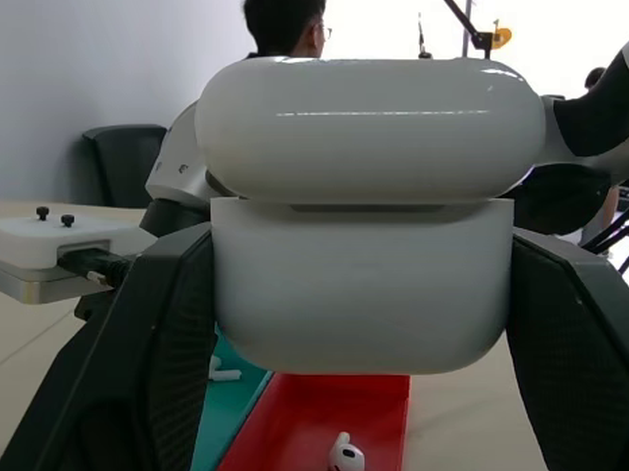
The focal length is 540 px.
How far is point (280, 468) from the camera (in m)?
0.295
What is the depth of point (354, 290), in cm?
8.6
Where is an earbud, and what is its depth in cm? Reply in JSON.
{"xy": [344, 456], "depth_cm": 28.4}
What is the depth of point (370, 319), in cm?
8.6
